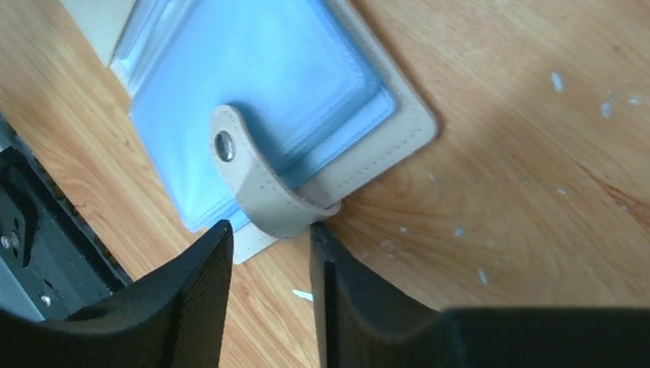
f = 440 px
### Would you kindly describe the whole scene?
A flat holder with translucent blue plastic sheets and a pale grey strap lies on a wood-grain surface. Two black gripper fingers reach in from the bottom edge, near the strap. Part of a dark object with screws is visible at the left, and a few small pale specks are scattered on the wood.

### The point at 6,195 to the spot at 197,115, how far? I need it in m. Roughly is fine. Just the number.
0.23

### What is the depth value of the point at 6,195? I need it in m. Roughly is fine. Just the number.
0.29

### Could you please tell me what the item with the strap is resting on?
A wooden surface

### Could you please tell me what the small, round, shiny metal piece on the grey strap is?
A snap button

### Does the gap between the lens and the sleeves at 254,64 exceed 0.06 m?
Yes

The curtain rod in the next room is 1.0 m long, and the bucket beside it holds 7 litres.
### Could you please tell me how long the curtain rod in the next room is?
The curtain rod in the next room is 1.0 m long.

